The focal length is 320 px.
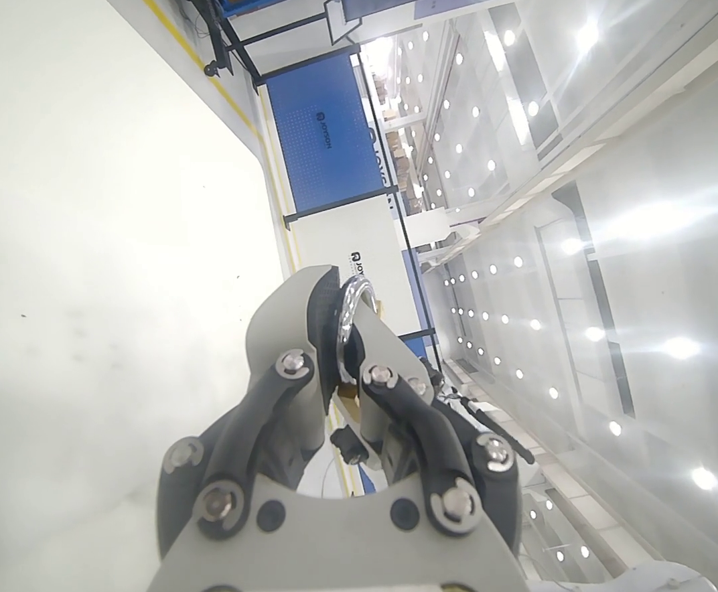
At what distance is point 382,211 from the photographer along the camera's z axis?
2.975 metres

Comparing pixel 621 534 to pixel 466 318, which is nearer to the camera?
pixel 621 534

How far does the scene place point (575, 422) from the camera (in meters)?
4.908

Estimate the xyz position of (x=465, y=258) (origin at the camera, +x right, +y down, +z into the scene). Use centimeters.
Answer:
(224.8, -80.2, 685.8)

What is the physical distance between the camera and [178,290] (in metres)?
0.318

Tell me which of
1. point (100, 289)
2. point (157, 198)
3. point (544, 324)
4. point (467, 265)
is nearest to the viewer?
point (100, 289)

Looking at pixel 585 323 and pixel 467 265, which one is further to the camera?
pixel 467 265

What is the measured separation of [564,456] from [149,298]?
6483 mm

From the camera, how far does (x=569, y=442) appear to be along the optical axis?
503.4 cm

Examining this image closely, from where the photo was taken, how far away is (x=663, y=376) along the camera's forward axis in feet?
11.905

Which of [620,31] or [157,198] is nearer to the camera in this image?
[157,198]

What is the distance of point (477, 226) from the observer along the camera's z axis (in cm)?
578.4

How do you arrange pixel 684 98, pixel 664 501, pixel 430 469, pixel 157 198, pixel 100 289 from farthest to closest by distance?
1. pixel 664 501
2. pixel 684 98
3. pixel 157 198
4. pixel 100 289
5. pixel 430 469

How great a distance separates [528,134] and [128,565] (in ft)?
17.936

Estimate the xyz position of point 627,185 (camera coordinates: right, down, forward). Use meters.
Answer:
(3.146, -1.290, 3.688)

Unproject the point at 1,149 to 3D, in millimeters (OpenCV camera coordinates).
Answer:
(-216, -89, 169)

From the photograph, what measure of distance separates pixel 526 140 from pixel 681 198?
6.483 ft

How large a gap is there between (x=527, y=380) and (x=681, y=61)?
4.789 metres

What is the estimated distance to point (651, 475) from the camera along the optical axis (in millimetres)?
3886

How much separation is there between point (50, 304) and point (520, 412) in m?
6.909

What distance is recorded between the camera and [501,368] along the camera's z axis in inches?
252.77

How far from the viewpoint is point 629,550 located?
12.758 feet

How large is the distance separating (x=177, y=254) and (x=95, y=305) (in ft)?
0.399
